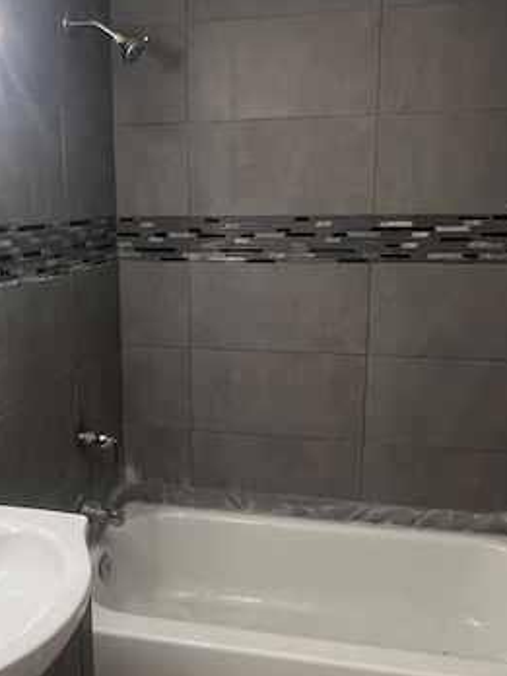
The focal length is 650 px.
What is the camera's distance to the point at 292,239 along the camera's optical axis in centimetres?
220

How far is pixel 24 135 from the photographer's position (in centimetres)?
166

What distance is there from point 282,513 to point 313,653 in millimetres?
796

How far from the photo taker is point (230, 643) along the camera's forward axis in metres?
1.64

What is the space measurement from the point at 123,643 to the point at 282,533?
2.63 ft

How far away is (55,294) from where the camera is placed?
1.85 m

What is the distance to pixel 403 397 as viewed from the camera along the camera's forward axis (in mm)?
2250

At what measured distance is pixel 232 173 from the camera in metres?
2.19

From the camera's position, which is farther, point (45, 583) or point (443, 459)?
point (443, 459)

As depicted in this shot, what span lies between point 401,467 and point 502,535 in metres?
0.40

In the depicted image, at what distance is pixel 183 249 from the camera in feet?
7.41

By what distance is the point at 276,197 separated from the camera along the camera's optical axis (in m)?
2.18

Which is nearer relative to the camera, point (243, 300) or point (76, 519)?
point (76, 519)

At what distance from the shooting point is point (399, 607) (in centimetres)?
226

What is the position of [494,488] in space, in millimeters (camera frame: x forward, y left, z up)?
(2262, -802, -511)

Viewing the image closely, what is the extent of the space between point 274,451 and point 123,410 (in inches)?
23.0

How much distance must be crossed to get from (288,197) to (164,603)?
148 centimetres

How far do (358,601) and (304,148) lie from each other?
1.55 m

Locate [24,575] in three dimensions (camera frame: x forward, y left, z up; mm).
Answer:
(1260, 460, -474)

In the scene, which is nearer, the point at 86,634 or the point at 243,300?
the point at 86,634

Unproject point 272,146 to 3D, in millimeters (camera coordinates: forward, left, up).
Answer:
(2153, -54, 625)
